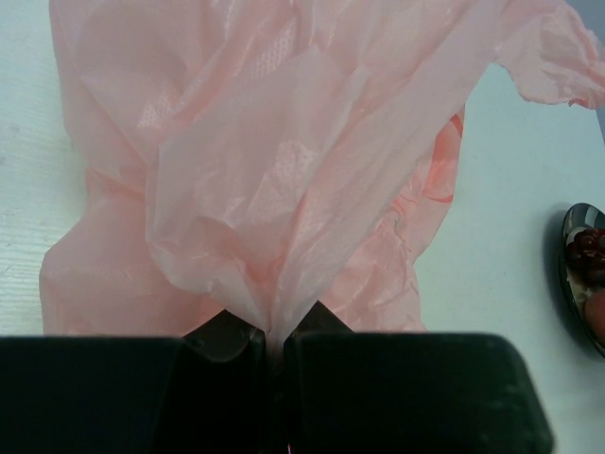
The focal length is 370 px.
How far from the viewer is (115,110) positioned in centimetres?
16.3

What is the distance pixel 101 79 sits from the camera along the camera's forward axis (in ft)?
0.537

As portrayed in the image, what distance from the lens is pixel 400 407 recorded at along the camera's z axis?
31 millimetres

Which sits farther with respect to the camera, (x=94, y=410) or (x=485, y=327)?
(x=485, y=327)

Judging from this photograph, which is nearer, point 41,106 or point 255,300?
point 255,300

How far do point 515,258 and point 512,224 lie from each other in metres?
0.046

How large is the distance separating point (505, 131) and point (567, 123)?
224 millimetres

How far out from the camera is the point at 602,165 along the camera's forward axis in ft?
2.193

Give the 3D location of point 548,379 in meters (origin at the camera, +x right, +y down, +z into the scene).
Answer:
(0.284, 0.166, 0.413)

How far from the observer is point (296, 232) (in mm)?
103

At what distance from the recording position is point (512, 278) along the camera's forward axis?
1.412 feet

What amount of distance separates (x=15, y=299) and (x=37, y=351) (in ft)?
0.664

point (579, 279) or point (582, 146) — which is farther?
point (582, 146)

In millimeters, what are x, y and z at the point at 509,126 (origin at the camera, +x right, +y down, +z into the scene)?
(303, -153, 526)

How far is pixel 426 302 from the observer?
345 mm

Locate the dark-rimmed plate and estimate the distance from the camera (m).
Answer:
[567, 274], 0.456 m

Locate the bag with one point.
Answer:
(284, 189)

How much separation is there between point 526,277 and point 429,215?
0.255 m

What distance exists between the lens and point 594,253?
1.476 feet
